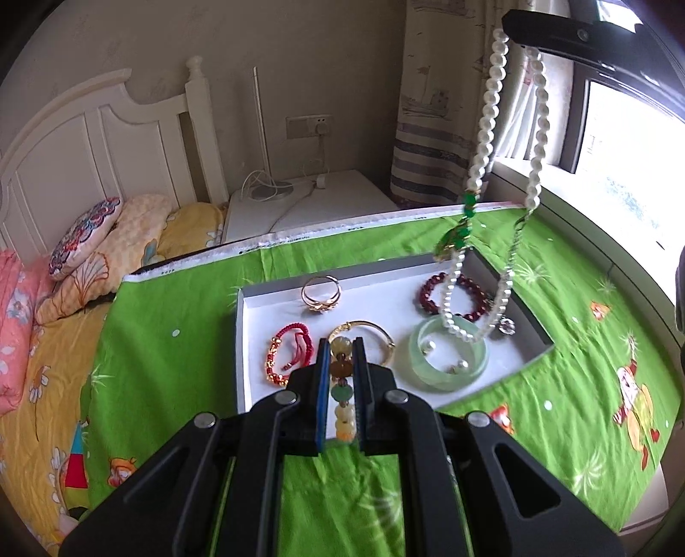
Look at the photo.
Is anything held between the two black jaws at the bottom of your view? No, there is a gap between the jaws and they aren't gripping anything.
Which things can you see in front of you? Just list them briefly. Bracelets, white beaded necklace, shallow tray, green cloth, pillows, headboard, curtain, window
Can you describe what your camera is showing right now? A shallow white tray of bracelets and other jewellery sits on a green printed cloth beside a bed and a window, with a strand of white beads hanging down over it.
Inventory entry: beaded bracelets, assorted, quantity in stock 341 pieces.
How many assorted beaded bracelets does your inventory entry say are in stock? The entry lists 341 pieces in stock.
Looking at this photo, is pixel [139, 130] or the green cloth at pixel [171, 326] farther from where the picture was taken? Pixel [139, 130]
